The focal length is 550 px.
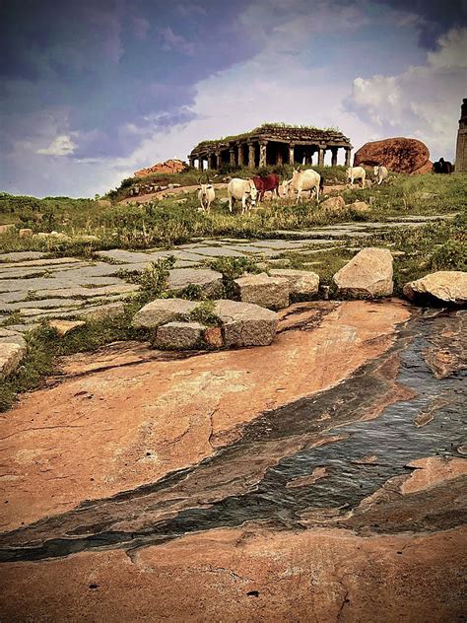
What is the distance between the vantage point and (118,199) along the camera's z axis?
3097 cm

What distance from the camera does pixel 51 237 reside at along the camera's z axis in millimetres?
11508

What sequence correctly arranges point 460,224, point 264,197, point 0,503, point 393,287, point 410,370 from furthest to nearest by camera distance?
point 264,197, point 460,224, point 393,287, point 410,370, point 0,503

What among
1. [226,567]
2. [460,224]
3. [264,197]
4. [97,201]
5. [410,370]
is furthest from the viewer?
[97,201]

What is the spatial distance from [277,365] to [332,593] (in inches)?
101

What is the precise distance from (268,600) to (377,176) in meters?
27.6

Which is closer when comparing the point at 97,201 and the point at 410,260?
the point at 410,260

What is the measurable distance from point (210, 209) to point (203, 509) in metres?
17.0

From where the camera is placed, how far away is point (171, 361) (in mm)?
4488

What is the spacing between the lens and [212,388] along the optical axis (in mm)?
3859

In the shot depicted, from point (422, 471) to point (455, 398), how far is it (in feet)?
3.41

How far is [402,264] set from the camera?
727cm

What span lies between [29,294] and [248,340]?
2820mm

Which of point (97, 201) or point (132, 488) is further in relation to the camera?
point (97, 201)

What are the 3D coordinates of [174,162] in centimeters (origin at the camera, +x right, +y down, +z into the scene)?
(-461, -1174, 4328)

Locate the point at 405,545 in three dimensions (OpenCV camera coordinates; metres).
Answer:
(0.62, 0.84, 1.98)

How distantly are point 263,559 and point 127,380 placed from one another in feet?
7.65

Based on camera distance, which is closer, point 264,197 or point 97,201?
point 264,197

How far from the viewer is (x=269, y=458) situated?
115 inches

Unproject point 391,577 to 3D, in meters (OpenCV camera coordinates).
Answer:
(0.52, 0.87, 1.79)

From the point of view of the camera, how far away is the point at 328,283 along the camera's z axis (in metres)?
6.49

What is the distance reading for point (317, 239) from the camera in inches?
394

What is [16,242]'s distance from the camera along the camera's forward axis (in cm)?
1124
